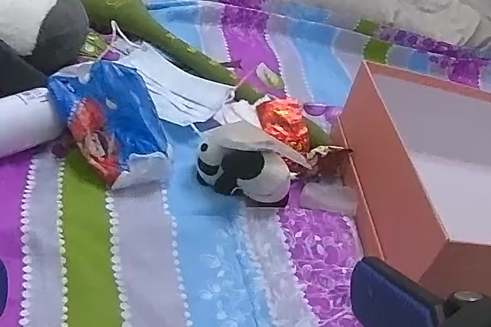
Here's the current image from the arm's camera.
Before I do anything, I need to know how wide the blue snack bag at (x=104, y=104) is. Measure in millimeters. Edge to edge, the blue snack bag at (x=104, y=104) spans 91 millimeters.
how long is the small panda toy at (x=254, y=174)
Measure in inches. The length of the small panda toy at (x=254, y=174) is about 3.9 inches.
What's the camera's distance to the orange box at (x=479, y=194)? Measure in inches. In this image, the depth of the orange box at (x=479, y=194) is roughly 25.6 inches.
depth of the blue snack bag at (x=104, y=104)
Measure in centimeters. Relative to the camera, the blue snack bag at (x=104, y=104) sits at a depth of 56.2 centimeters.
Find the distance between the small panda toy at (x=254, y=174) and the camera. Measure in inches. The camera sees the small panda toy at (x=254, y=174) at a depth of 20.5 inches.
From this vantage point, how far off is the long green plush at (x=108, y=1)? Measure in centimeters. The camera sees the long green plush at (x=108, y=1) at a depth of 78.6 centimeters.
